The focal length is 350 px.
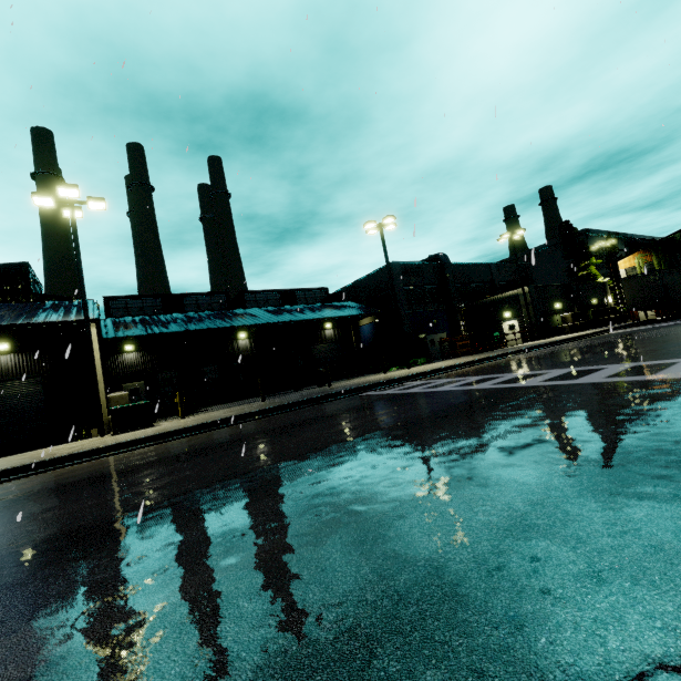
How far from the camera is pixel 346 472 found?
4.39 m

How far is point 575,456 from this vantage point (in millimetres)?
3535

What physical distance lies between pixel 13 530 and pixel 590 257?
5524 cm

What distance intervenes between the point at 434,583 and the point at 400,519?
33.4 inches

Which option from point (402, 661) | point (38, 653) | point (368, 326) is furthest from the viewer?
point (368, 326)

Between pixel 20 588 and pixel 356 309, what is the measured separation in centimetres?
3340

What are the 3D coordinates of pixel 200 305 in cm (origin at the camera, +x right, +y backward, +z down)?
(-1370, -3460, -344)

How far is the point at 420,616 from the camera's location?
178cm

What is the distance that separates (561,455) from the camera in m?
3.63

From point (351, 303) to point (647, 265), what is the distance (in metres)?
34.5

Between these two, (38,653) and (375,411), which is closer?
(38,653)

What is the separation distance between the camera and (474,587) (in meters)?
1.92

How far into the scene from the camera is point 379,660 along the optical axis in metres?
1.56

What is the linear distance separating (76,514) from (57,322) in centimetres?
1517

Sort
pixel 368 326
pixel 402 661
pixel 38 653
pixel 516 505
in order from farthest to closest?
pixel 368 326, pixel 516 505, pixel 38 653, pixel 402 661

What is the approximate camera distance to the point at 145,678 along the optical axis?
1.69m

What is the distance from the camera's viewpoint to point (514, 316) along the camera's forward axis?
33.4 meters

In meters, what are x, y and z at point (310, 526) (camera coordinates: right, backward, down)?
(-0.26, -3.03, 1.60)

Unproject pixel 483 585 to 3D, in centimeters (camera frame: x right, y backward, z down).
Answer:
(77, -193, 133)

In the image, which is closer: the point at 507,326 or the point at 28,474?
the point at 28,474

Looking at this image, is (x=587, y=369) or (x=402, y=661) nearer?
(x=402, y=661)

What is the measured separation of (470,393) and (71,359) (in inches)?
901

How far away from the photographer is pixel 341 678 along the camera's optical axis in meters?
1.51
